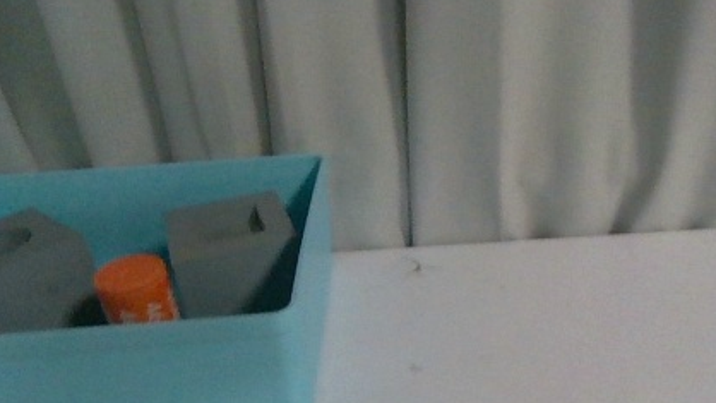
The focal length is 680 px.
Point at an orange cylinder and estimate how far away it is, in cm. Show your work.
Location: (134, 282)
Edges: (100, 300), (169, 283)
Apparent span = √((169 - 100)² + (300 - 283)²) = 71 px
Real span ≈ 4.5 cm
Distance from the camera = focal length × real span / apparent span = 680 × 4.5 / 71 = 43.1 cm
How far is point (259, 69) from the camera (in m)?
0.547
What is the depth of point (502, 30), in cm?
50.8
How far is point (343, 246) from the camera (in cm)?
64.3
